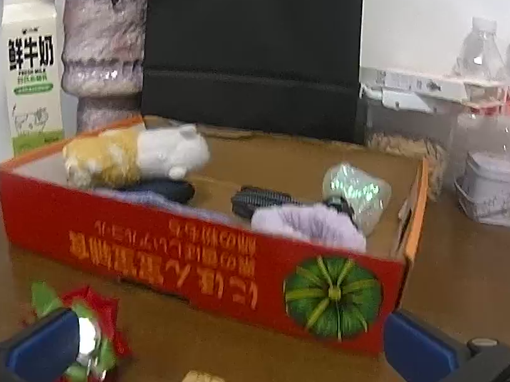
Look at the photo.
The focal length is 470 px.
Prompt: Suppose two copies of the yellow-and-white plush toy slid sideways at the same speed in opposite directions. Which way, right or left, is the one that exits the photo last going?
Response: Right.

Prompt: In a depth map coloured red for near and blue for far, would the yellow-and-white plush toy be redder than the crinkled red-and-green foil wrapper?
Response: No.

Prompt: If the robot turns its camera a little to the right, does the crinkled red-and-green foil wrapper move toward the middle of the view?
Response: No.

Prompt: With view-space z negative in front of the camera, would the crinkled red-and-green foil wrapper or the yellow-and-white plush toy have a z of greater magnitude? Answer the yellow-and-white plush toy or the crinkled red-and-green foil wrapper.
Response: The yellow-and-white plush toy.

